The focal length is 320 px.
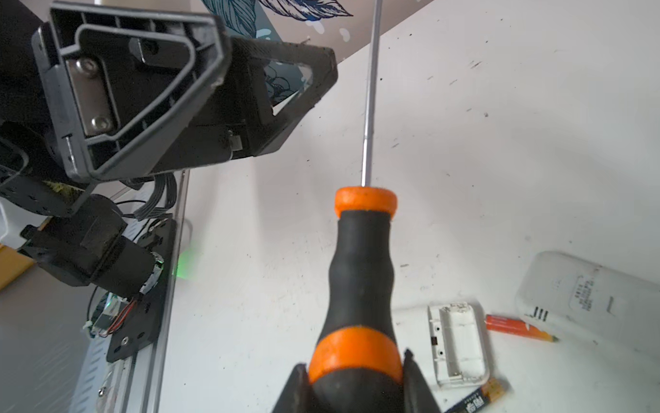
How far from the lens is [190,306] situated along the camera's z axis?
42.0cm

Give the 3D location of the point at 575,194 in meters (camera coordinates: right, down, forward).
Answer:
(0.208, -0.009, 0.258)

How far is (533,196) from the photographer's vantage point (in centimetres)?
27.6

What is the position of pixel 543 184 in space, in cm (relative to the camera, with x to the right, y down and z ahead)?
(19.2, -1.8, 27.7)

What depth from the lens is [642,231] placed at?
22.0 cm

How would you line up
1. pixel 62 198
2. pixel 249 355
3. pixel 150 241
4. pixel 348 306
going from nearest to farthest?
pixel 348 306 → pixel 62 198 → pixel 249 355 → pixel 150 241

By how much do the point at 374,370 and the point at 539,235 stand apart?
24.2cm

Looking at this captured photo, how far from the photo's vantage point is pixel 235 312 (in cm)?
37.6

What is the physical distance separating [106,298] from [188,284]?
0.129m

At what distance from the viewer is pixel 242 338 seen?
0.350 meters

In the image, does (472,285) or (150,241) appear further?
(150,241)

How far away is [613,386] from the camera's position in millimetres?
188

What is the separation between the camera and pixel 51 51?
5.67 inches

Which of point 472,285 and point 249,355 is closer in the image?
point 472,285

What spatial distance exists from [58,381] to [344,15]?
2.274 feet

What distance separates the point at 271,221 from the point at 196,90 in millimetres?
323

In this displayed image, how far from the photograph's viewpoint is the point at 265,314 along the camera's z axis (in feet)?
1.155

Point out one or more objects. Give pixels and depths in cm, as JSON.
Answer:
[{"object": "screwdriver", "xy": [362, 259], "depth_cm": 8.7}, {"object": "white remote", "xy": [634, 308], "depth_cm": 18.8}]
